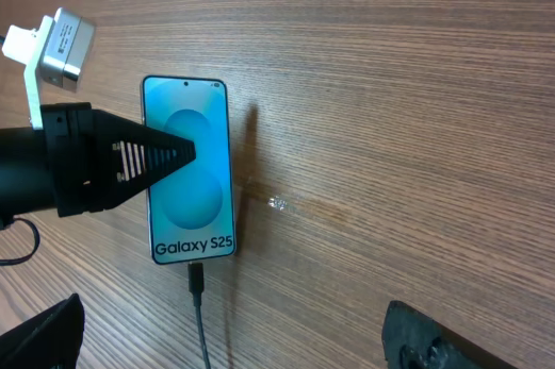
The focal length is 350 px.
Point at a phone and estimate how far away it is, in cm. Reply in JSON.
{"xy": [190, 203], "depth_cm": 26.7}
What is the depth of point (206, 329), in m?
0.29
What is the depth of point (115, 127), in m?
0.22
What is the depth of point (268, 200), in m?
0.28
